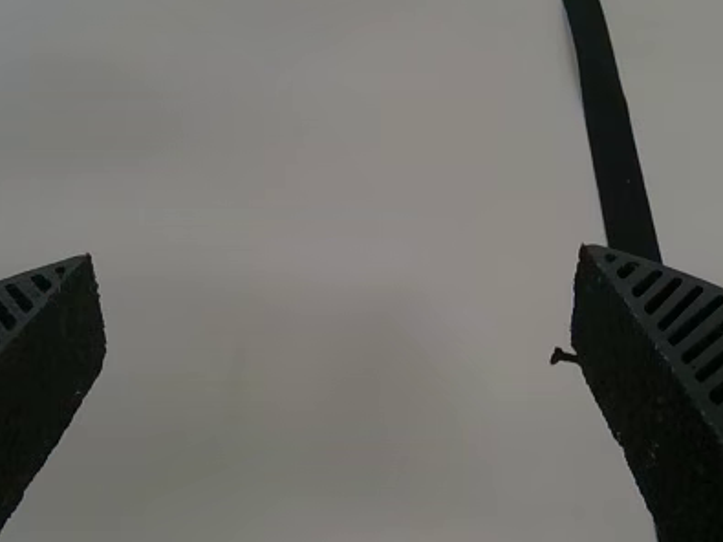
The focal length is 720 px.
(1) Give the depth of the surface at (339, 363) relative to the camera. Use a full sentence.
Solution: The distance between the lens and the surface at (339, 363) is 304 millimeters.
(2) Give the depth of the surface at (550, 414) relative to the camera. Use a full sentence.
Solution: The distance between the lens and the surface at (550, 414) is 288 millimeters.
(3) Give the depth of the surface at (526, 216) relative to the camera. Use a full sentence.
Solution: The distance between the lens and the surface at (526, 216) is 351 millimeters.
(4) Give the depth of the surface at (72, 227) relative to the camera. Use a full sentence.
Solution: The distance between the lens and the surface at (72, 227) is 353 millimeters.
